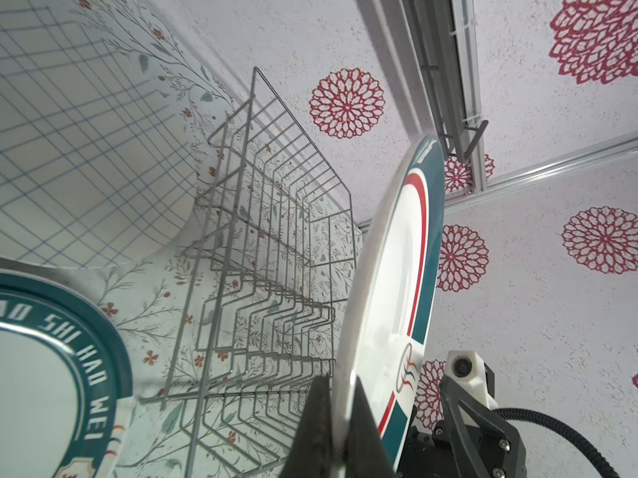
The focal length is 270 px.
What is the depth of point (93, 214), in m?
0.268
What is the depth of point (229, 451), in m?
0.084
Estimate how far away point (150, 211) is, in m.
0.319
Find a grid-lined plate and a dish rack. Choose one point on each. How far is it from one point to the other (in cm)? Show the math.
Grid-lined plate: at (85, 175), depth ≈ 27.0 cm
Dish rack: at (274, 244), depth ≈ 51.4 cm
Gap in the image plane ≈ 15.3 cm
Depth gap = 51.4 - 27.0 = 24.4 cm
Straight-line distance = sqrt(gap in the image plane^2 + depth gap^2) = sqrt(15.3^2 + 24.4^2) = 28.8 cm
